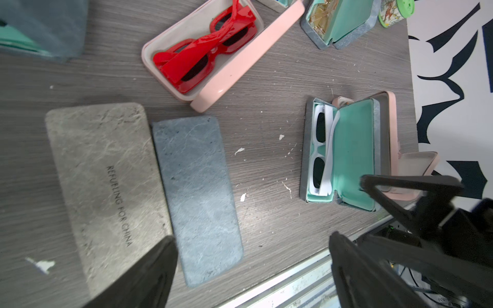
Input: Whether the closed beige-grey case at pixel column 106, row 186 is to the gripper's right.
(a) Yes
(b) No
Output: b
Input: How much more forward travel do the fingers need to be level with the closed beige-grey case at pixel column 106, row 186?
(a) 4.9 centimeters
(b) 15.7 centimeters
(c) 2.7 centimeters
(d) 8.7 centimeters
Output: a
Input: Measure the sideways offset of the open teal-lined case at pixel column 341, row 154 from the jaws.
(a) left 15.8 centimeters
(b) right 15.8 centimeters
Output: b
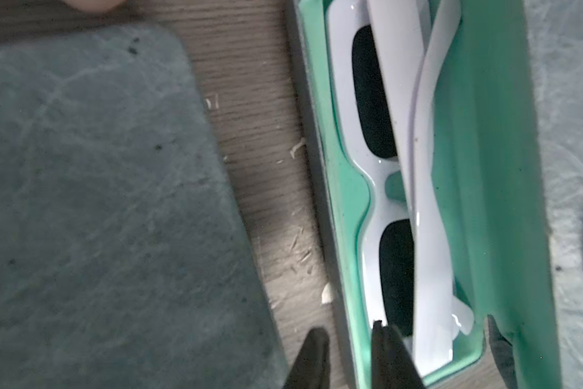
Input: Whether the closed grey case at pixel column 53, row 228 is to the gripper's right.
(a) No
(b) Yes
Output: a
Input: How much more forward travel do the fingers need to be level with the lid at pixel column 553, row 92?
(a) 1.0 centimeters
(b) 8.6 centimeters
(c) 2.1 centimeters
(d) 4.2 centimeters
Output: c
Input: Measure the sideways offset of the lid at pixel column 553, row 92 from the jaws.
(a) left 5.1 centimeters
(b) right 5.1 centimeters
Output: b
